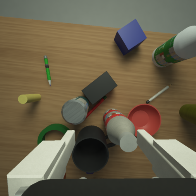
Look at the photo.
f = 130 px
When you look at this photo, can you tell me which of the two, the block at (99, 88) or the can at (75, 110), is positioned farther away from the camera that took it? The block
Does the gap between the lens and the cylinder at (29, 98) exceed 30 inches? No
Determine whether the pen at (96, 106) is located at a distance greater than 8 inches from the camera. Yes
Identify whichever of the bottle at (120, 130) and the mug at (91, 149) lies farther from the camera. The mug
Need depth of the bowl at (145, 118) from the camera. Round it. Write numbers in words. Fifteen inches
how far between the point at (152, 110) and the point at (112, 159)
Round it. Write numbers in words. Eight inches
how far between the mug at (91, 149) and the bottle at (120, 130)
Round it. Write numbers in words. Eight inches
